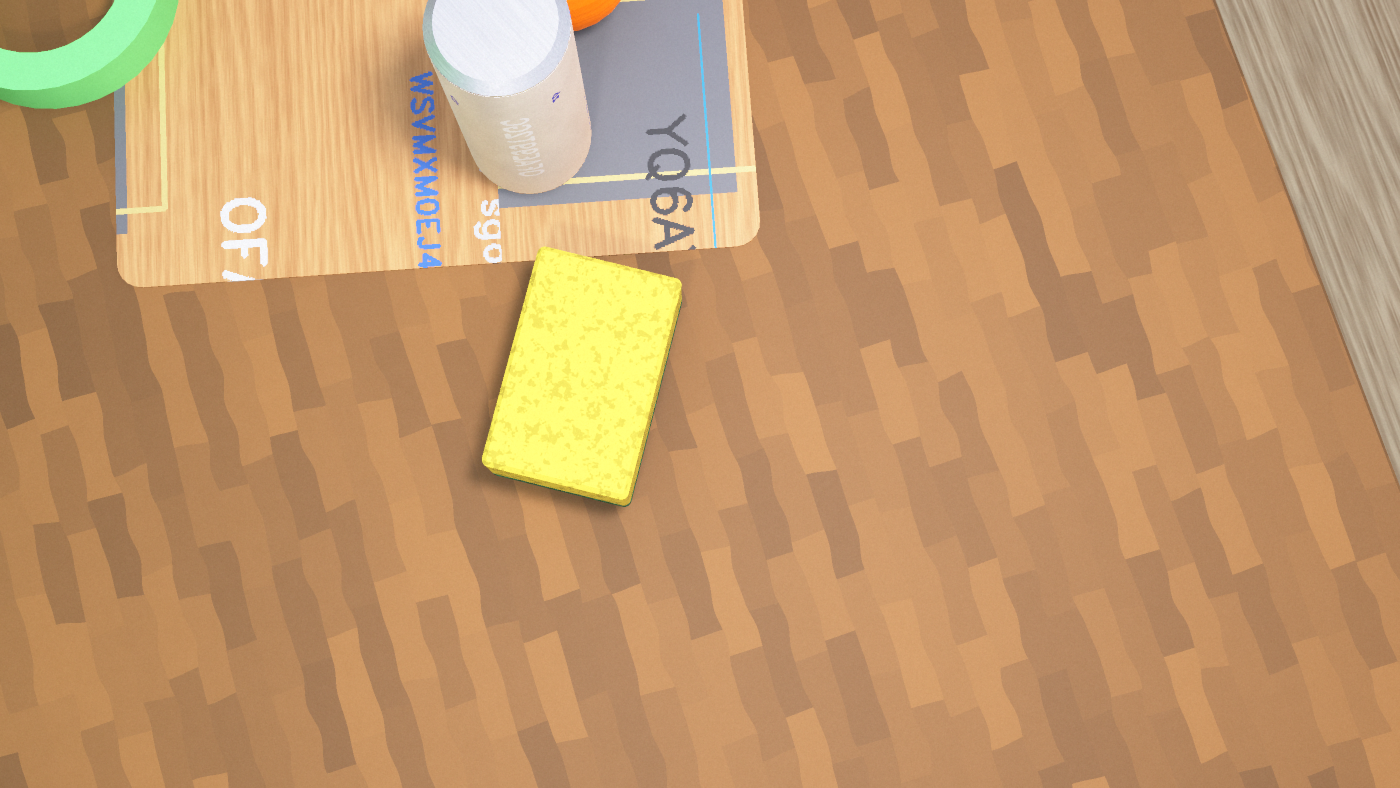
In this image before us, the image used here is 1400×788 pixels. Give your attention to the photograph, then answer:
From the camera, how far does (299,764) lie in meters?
0.684

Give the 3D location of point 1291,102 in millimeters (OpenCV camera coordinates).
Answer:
(582, -287, 1642)

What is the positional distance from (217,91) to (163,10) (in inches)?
1.58

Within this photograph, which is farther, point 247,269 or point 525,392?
point 247,269

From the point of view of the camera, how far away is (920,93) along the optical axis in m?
0.730

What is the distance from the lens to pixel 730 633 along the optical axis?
2.274 ft

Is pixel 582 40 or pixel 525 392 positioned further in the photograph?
pixel 582 40

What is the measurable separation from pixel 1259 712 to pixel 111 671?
0.475 meters

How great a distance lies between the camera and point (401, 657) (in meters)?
0.691

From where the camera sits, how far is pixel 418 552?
2.289 feet

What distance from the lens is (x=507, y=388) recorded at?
26.46 inches

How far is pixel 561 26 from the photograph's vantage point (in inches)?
23.37

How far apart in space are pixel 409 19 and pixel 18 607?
0.984 feet

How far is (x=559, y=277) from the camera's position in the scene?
2.229 feet

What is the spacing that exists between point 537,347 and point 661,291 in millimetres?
55

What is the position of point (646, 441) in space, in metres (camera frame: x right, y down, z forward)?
(-0.023, 0.020, 0.703)

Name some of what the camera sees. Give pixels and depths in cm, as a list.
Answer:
- sponge (583, 376): 67.3 cm
